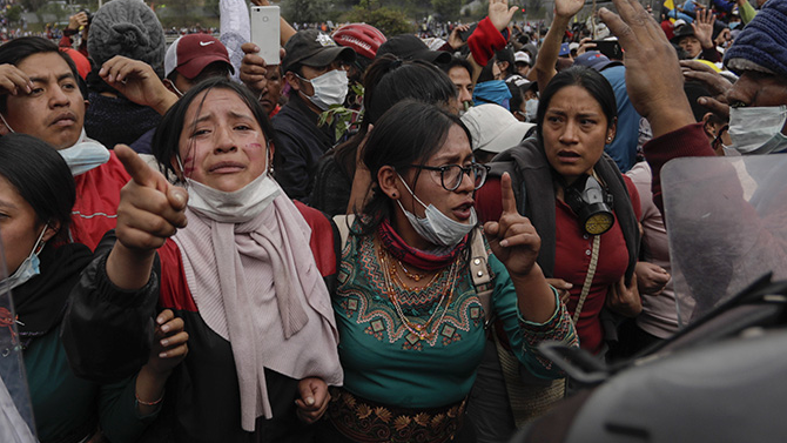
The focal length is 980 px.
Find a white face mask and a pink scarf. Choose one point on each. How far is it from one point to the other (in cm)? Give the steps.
White face mask: at (233, 199), depth: about 159.1 cm
Pink scarf: at (262, 299), depth: about 159.4 cm
Gap across the image: about 16.8 cm
Depth gap = 159.4 - 159.1 = 0.3 cm
Distance = sqrt(gap across the image^2 + depth gap^2) = sqrt(16.8^2 + 0.3^2) = 16.8 cm
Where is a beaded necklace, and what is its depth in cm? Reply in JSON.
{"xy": [418, 295], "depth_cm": 171.8}
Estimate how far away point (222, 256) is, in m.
1.569
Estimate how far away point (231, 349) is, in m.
1.527
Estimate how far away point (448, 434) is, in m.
1.699
